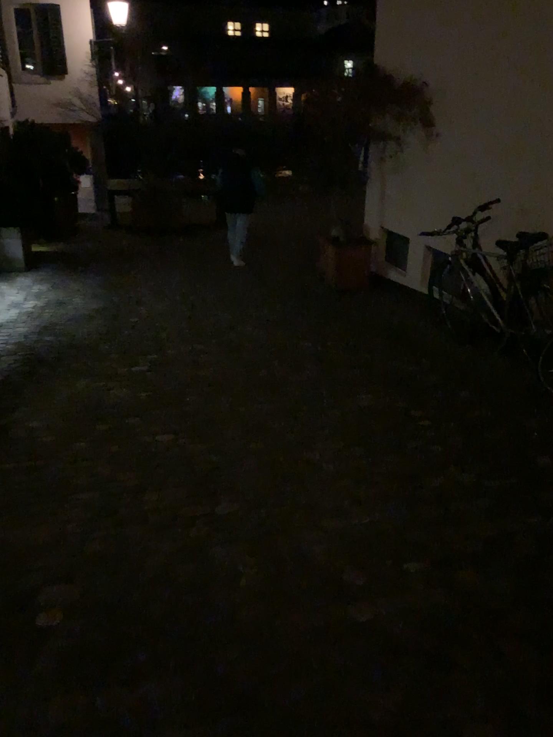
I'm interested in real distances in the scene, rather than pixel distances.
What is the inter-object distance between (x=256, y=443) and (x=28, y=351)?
2363mm

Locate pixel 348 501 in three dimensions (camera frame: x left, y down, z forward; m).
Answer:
(-0.32, 0.61, 2.65)

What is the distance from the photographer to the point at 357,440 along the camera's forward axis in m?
3.24

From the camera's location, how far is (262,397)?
3824 mm

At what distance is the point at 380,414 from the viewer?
11.8 ft

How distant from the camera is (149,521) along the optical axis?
2455 mm

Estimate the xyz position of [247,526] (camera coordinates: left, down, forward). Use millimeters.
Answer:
(110, 662, 2434)

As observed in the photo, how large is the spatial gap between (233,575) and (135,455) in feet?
3.53

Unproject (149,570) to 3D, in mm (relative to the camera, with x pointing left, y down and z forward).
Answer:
(442, 738, 2154)

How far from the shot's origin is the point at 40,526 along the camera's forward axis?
94.5 inches

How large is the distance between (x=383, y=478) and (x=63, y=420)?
70.6 inches

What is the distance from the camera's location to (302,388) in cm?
400

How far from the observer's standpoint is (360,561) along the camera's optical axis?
87.7 inches

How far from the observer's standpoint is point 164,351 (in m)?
4.73

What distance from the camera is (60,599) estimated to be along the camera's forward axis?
2.00 metres
